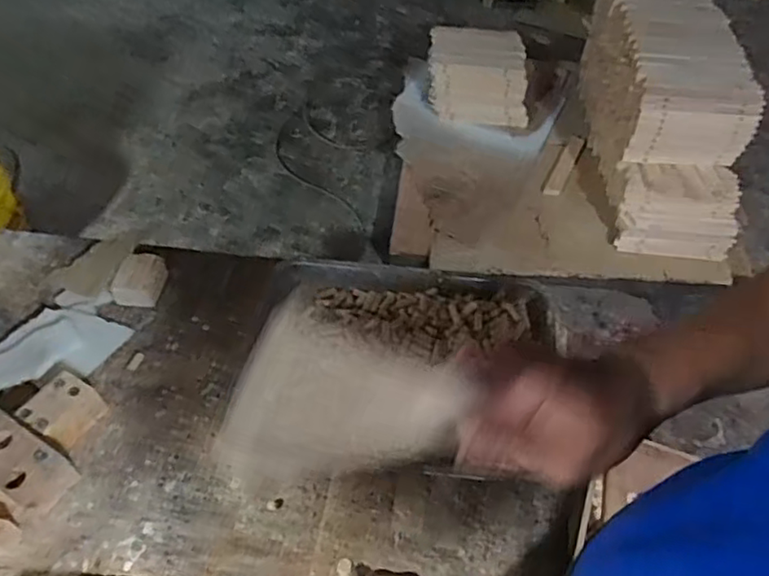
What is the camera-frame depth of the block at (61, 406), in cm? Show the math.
Opposite edges: (88, 383), (40, 435)
Actual size across the view ≈ 8.3 cm
Size in the image = √((88 − 40)² + (435 − 383)²) = 71 px
Focal length ≈ 640 px
Distance = focal length × actual size ÷ size in the image = 640 × 8.3 ÷ 71 = 74.8 cm
